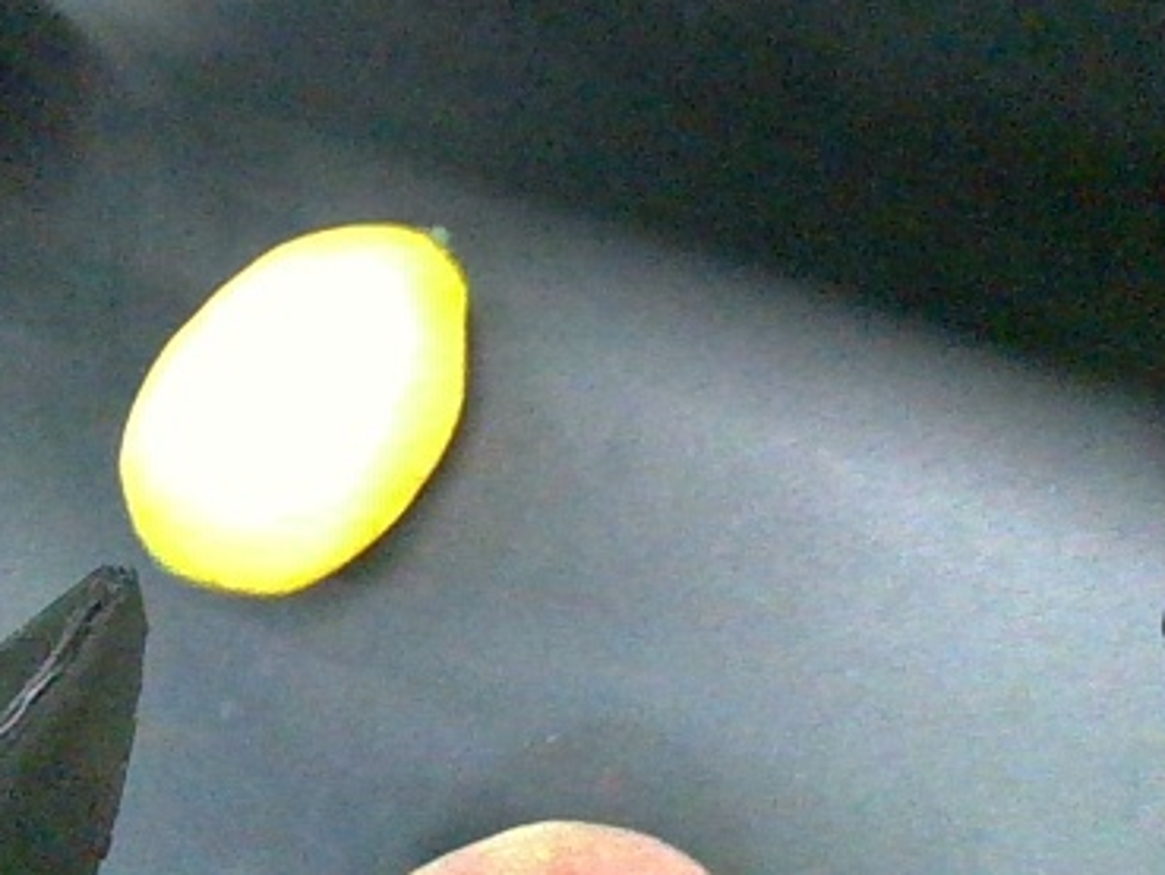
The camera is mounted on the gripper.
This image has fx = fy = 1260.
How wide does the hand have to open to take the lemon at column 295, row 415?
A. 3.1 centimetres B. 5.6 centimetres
B

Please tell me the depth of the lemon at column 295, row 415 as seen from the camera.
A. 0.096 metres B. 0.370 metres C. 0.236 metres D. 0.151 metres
C

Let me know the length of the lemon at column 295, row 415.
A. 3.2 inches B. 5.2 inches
A

